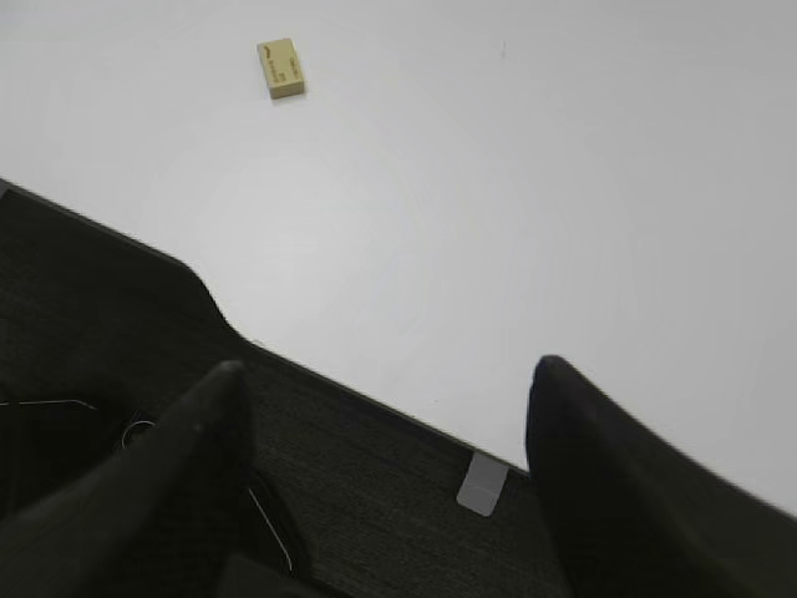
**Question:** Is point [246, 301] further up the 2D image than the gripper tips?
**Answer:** yes

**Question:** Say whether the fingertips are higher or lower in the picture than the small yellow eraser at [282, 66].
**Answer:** lower

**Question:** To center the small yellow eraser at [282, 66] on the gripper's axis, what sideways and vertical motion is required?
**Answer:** left by 61 mm and up by 36 mm

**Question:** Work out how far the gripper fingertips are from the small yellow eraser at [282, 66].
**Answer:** 287 mm

